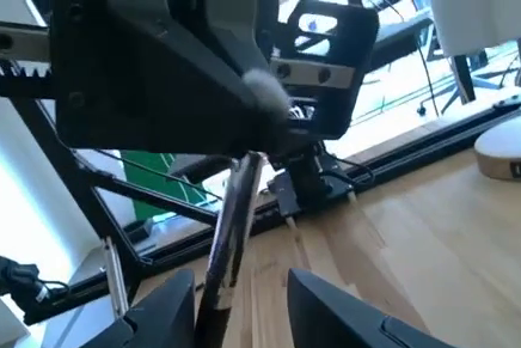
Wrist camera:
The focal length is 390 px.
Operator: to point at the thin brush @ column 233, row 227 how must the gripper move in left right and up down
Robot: Left: 0.5 centimetres, then up: 2.0 centimetres.
